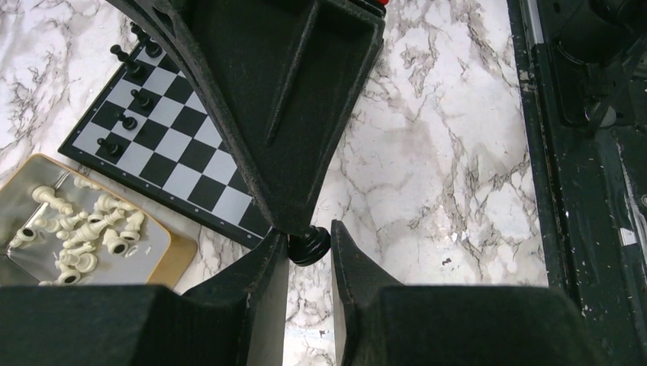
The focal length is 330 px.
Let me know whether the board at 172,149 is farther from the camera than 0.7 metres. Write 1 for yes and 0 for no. 0
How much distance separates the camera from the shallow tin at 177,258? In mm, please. approximately 313 millimetres
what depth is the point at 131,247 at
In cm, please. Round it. approximately 35 centimetres
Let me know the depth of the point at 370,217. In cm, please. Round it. approximately 34 centimetres
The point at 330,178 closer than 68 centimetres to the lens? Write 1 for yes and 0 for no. 1
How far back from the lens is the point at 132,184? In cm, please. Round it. approximately 35 centimetres
